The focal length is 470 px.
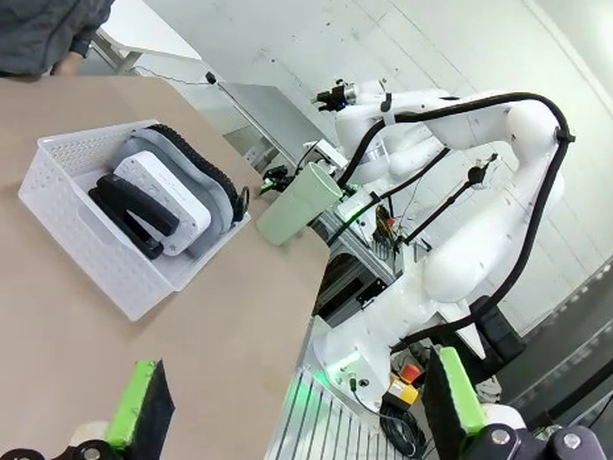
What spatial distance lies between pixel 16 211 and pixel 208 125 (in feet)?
2.390

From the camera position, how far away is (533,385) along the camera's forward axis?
294.5 centimetres

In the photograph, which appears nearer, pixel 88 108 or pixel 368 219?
pixel 88 108

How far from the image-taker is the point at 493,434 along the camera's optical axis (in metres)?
0.090

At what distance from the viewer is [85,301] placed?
0.439 m

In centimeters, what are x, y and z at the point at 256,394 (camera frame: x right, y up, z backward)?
(-5.8, -19.7, -54.3)

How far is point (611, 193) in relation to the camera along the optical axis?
3233 millimetres

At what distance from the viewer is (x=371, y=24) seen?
3289 mm

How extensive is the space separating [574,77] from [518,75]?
45.4cm

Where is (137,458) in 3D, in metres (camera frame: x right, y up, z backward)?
(-0.037, -0.052, -0.094)

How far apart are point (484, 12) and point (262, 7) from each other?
1667mm

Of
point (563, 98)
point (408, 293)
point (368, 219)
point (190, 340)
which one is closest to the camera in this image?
point (190, 340)

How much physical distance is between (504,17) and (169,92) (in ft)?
9.740

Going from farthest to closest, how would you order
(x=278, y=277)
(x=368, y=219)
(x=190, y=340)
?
(x=368, y=219)
(x=278, y=277)
(x=190, y=340)

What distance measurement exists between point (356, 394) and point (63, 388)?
0.702 meters

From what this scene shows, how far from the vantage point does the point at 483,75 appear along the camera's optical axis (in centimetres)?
324.2

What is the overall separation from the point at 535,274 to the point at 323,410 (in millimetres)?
3203

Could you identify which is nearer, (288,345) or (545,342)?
(288,345)

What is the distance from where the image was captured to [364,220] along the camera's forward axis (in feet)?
7.178

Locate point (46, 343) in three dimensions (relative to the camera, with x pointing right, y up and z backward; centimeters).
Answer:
(-22.7, -10.0, -36.7)

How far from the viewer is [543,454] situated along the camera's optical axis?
0.090m

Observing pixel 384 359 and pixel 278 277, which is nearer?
pixel 278 277

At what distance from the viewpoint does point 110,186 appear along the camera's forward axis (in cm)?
51.7
